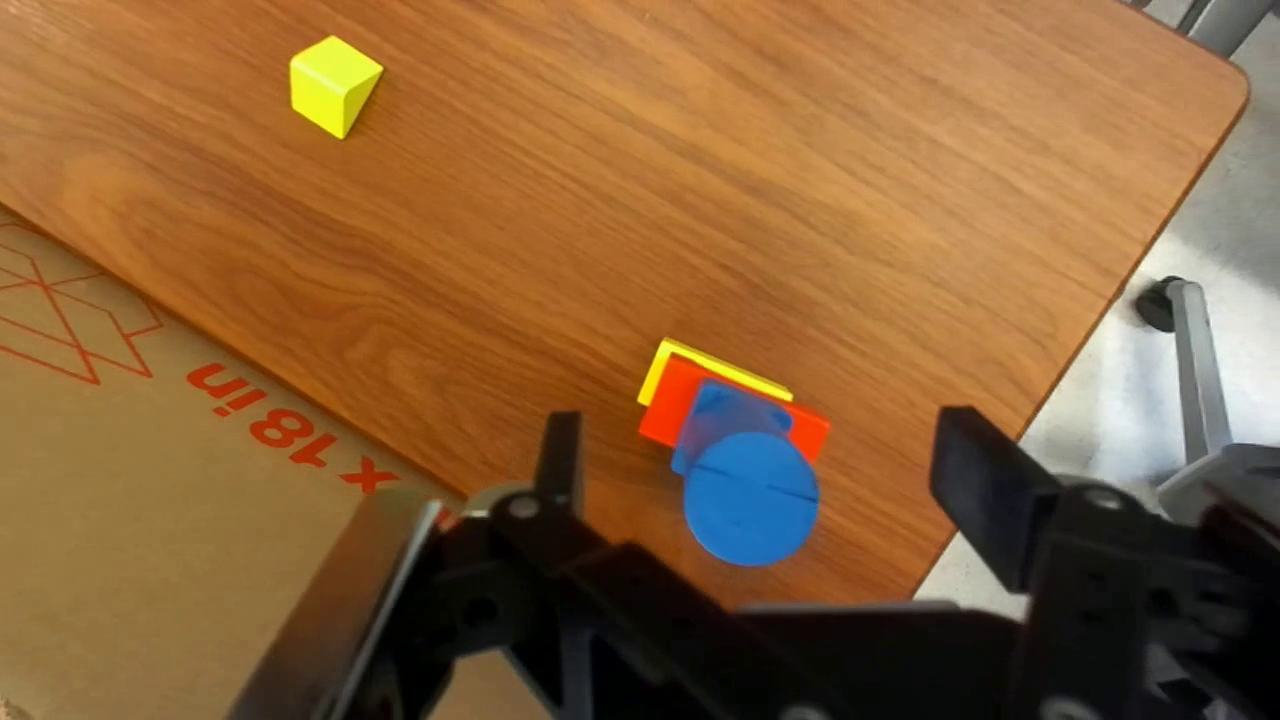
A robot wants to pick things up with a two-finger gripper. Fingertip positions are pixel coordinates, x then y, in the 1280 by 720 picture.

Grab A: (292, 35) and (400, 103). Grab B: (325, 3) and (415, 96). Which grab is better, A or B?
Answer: A

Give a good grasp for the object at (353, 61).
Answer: [[257, 68], [417, 104]]

